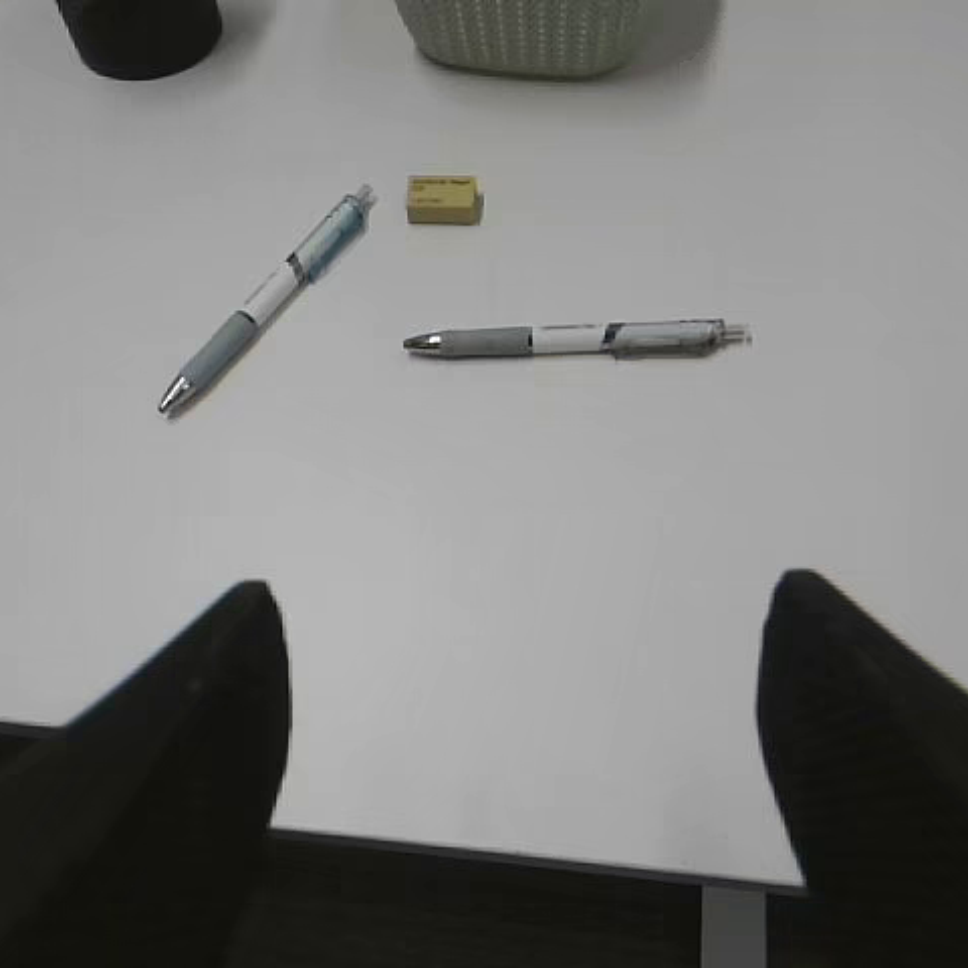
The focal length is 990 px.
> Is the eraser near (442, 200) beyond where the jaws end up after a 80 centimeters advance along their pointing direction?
nope
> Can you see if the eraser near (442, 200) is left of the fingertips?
yep
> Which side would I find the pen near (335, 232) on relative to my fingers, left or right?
left
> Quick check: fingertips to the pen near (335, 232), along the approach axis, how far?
approx. 0.352 meters
